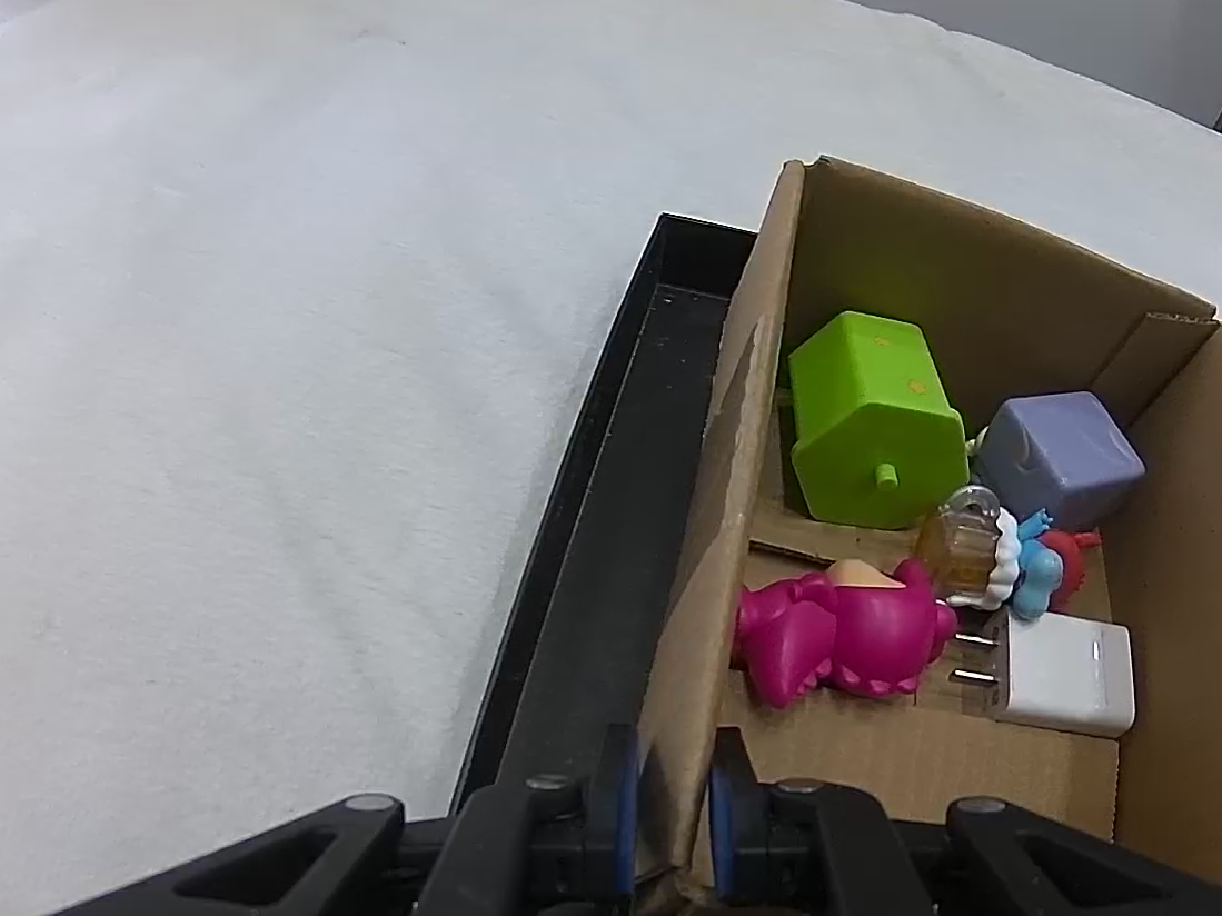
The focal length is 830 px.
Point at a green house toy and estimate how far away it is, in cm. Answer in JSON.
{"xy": [870, 436], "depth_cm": 21.4}
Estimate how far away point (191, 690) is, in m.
0.195
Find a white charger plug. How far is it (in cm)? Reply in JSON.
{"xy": [1064, 675], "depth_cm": 21.0}
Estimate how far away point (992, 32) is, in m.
1.214
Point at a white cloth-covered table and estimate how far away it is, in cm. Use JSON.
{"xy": [186, 364], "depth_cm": 25.7}
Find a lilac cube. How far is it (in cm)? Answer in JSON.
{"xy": [1064, 458], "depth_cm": 21.6}
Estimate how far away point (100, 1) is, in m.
0.440
